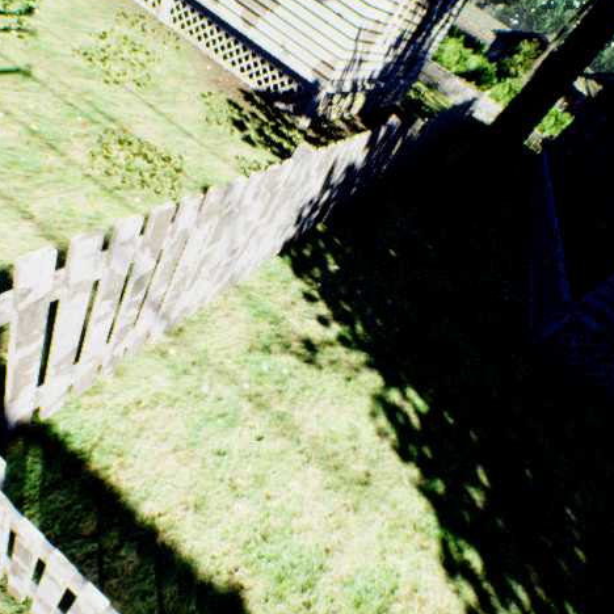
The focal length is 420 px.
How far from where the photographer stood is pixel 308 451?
14.1ft

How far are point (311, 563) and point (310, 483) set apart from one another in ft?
2.22

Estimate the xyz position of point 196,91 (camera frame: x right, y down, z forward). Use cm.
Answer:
(-251, -482, 913)

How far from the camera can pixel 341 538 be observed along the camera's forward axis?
12.6 feet

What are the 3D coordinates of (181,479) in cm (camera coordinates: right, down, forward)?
(-106, 144, 344)

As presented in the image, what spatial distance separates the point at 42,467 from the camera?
2.97m

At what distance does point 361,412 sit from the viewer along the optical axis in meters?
5.04

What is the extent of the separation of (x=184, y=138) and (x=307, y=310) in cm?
414

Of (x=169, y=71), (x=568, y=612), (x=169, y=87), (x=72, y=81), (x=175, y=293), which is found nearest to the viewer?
(x=175, y=293)

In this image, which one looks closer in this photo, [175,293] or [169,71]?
[175,293]

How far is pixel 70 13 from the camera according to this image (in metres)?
8.68

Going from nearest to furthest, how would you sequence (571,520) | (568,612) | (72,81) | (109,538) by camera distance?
(109,538) → (568,612) → (571,520) → (72,81)

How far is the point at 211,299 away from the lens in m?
4.85

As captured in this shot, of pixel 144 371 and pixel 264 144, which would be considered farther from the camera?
pixel 264 144

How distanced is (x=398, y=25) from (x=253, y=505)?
12747 millimetres

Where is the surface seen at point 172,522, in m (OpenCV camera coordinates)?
(-1.06, 1.68, 3.19)

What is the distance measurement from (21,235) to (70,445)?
2446 mm

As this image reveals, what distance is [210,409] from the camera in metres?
4.02

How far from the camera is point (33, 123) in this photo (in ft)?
18.2

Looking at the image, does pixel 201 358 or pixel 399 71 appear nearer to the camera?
pixel 201 358

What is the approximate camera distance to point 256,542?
3.43 meters

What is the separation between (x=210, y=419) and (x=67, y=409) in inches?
49.2

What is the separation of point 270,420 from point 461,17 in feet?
295
